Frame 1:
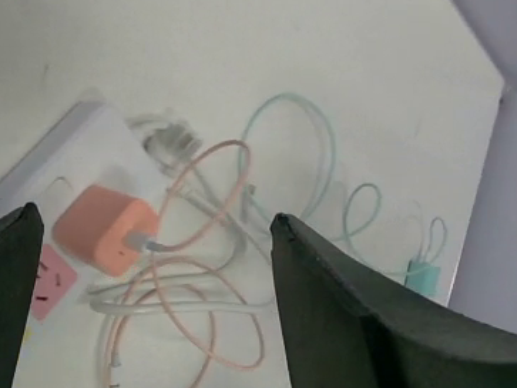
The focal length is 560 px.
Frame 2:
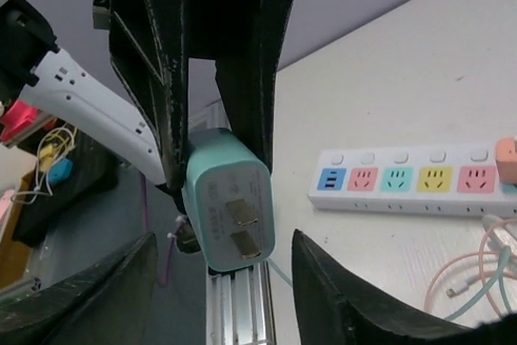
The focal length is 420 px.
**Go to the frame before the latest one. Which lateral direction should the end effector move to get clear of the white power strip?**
Right

